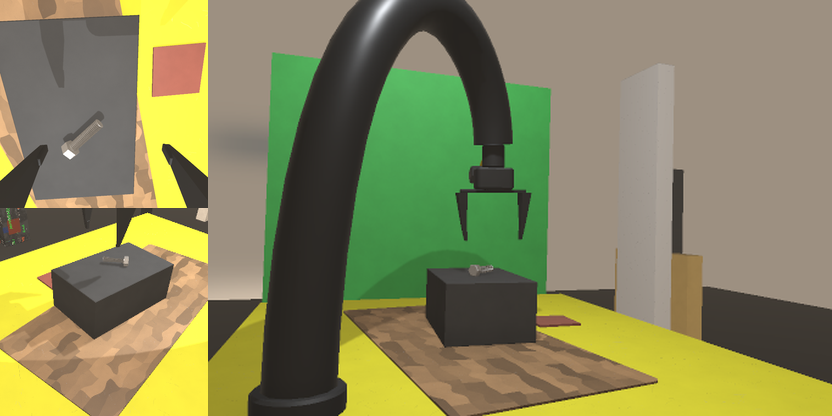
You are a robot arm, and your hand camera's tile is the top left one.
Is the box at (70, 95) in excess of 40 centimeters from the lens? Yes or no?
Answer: No
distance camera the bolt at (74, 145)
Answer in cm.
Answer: Close to 19.0 centimeters.
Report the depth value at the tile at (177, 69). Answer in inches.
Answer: Around 10.6 inches.
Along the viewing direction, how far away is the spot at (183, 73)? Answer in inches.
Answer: About 10.7 inches.
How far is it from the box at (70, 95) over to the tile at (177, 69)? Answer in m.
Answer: Just about 0.189 meters.
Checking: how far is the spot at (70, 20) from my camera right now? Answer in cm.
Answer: Around 15.4 centimeters.
